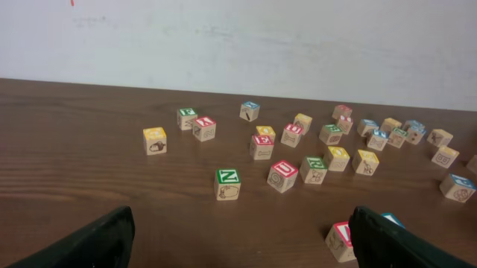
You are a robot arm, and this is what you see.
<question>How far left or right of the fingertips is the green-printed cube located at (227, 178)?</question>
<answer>0.016 meters to the left.</answer>
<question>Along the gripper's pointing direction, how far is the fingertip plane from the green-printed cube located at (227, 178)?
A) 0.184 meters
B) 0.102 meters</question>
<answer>A</answer>
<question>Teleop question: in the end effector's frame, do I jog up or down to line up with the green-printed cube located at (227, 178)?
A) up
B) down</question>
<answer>B</answer>
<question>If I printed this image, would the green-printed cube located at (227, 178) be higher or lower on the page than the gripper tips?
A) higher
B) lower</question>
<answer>A</answer>
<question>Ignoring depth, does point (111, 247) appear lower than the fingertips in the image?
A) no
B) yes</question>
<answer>B</answer>
